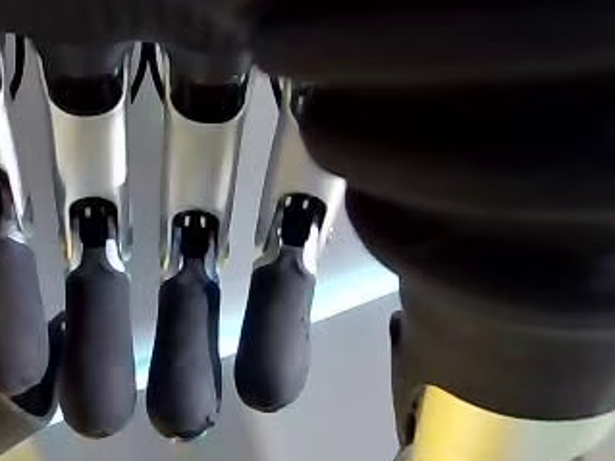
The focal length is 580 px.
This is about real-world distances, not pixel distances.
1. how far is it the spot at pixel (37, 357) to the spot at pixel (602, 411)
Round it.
4 inches.
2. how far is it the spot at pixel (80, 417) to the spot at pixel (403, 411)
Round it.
3 inches.
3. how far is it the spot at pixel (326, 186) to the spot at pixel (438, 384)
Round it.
2 inches.
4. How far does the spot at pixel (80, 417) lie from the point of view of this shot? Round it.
4 inches.
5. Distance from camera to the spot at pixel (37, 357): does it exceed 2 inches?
Yep.
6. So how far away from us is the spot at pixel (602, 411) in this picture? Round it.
4 inches.
